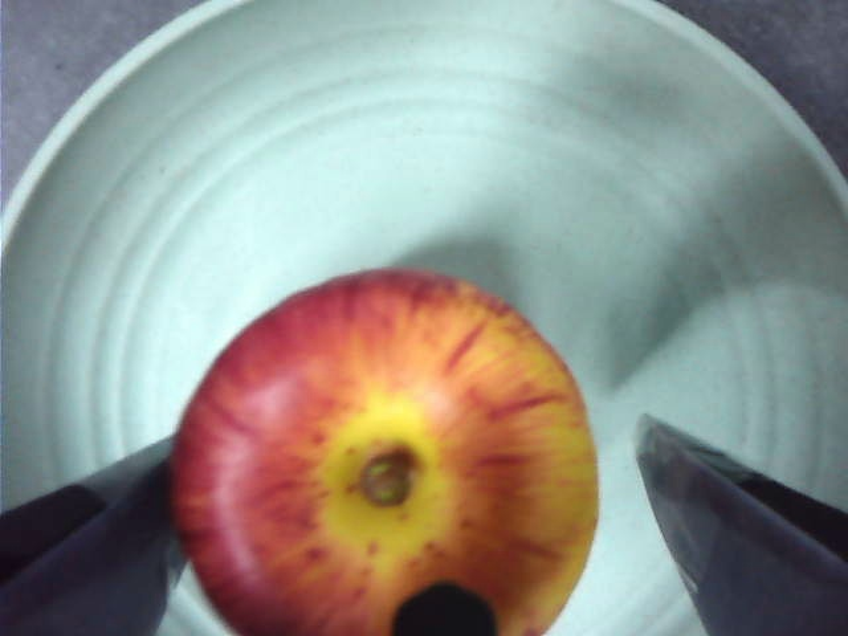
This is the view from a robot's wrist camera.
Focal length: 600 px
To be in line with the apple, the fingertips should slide 0.3 inches left.
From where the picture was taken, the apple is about 3.3 inches away.
